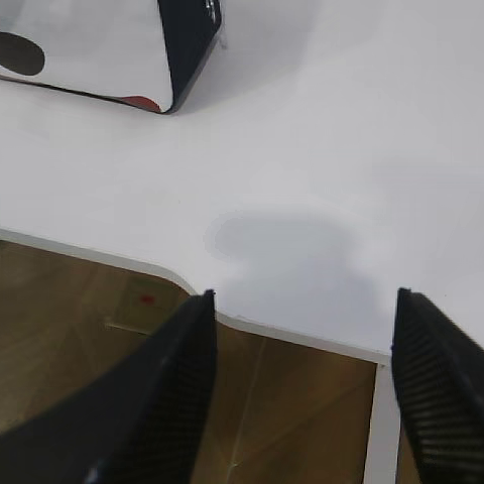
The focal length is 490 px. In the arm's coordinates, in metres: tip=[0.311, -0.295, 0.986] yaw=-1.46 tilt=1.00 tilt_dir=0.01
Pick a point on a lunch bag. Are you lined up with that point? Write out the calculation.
Lunch bag: pixel (136, 52)
Spot straight below the gripper: (246, 448)
Error right in the picture ≈ -0.100 m
Error up in the picture ≈ 0.268 m
Picture right, in the arm's axes = (cos(yaw), sin(yaw)) = (cos(-1.46), sin(-1.46)) = (0.111, -0.994)
Picture up, in the arm's axes = (-sin(yaw), cos(yaw)) = (0.994, 0.111)
Move = error right × picture right + error up × picture up = -0.100 × (0.111, -0.994) + 0.268 × (0.994, 0.111) = (0.255, 0.129) m
Target = tip + move = (0.311, -0.295) + (0.255, 0.129) = (0.566, -0.166) m
Length of the move = √(0.255² + 0.129²) = 0.286 m
Lined up (within 0.02 m)? 0.286 ≥ 0.02, so no
